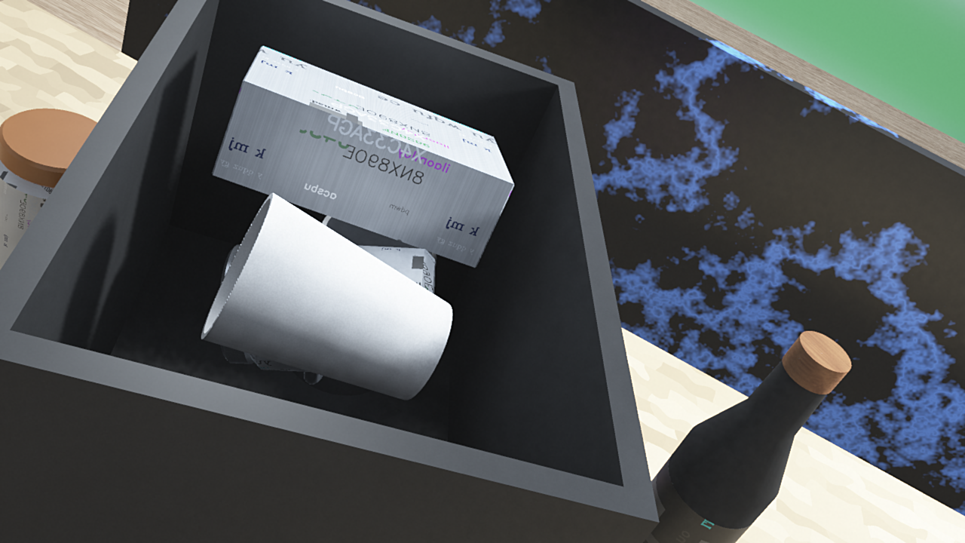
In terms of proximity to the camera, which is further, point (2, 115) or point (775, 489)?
point (2, 115)

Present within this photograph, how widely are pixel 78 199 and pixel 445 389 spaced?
0.364 metres

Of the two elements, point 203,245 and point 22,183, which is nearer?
point 22,183

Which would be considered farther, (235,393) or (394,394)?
(394,394)

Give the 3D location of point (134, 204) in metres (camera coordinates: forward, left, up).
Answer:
(0.508, 0.191, 0.037)

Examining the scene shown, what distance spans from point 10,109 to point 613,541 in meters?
0.632

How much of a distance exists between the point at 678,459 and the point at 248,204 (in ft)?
1.225

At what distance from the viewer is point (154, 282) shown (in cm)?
66.4

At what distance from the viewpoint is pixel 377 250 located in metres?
0.525

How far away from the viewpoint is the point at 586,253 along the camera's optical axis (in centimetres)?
49.1

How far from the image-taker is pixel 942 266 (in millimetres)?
924

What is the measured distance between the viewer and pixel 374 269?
0.448 metres

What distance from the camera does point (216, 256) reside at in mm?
710

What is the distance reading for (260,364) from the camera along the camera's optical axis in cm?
51.9

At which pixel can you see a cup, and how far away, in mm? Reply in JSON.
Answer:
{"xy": [326, 306], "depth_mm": 427}

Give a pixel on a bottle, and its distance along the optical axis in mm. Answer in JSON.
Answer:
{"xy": [743, 449], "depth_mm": 507}

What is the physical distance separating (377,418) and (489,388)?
9.9 centimetres

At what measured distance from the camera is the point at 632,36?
36.05 inches

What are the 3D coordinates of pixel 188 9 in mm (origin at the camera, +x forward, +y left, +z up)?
(531, 169, 150)
